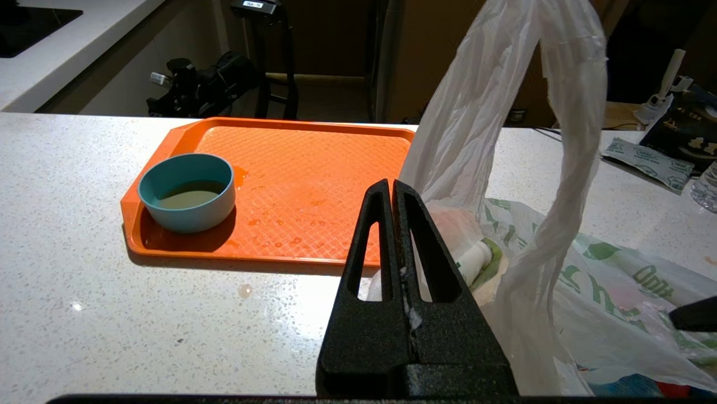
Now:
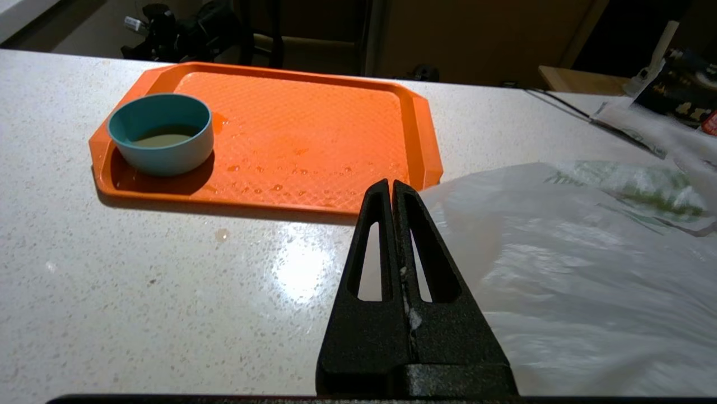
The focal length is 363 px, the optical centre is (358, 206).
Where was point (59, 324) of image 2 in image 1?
[93, 386]
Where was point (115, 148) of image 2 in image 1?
[144, 208]
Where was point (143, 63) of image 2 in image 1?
[169, 120]
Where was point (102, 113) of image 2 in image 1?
[131, 171]
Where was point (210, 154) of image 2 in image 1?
[232, 209]
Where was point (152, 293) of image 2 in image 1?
[179, 353]
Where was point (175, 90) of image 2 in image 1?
[198, 145]
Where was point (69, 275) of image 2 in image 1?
[102, 336]
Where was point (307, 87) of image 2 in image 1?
[322, 136]
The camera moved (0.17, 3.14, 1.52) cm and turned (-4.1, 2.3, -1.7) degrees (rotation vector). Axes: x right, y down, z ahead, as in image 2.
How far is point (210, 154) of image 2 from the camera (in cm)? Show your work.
In image 1: (232, 209)
Lens distortion: small
With the camera's turn undone = (232, 209) rotated by (4.1, -2.3, 1.7) degrees = (215, 179)
Parallax in y = 179 - 154 = 25 px
Pixels from centre = 179 - 206 = -27 px
Depth = (focal length * move down - pixels from centre * move ahead) / parallax = (363 * 3.14 - (-27) * 1.52) / 25 = (1139.82 - (-41.04)) / 25 = 1180.86 / 25 = 47.2 cm
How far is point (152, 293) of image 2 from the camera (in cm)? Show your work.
In image 1: (179, 353)
Lens distortion: small
With the camera's turn undone = (179, 353) rotated by (4.1, -2.3, 1.7) degrees = (161, 321)
Parallax in y = 321 - 293 = 28 px
Pixels from centre = 321 - 206 = 115 px
Depth = (focal length * move down - pixels from centre * move ahead) / parallax = (363 * 3.14 - 115 * 1.52) / 28 = (1139.82 - 174.8) / 28 = 965.02 / 28 = 34.5 cm
